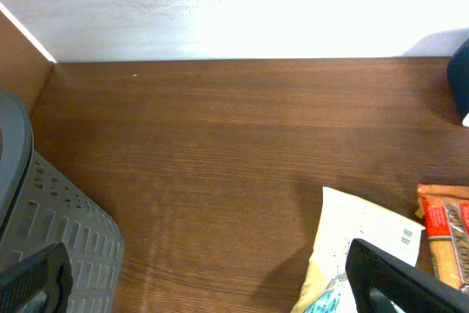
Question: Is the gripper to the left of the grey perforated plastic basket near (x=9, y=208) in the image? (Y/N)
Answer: N

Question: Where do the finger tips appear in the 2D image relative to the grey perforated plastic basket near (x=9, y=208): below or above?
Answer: below

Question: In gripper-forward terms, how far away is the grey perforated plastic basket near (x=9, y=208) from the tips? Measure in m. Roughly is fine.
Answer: 0.07 metres

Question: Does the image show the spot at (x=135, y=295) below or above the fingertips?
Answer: below

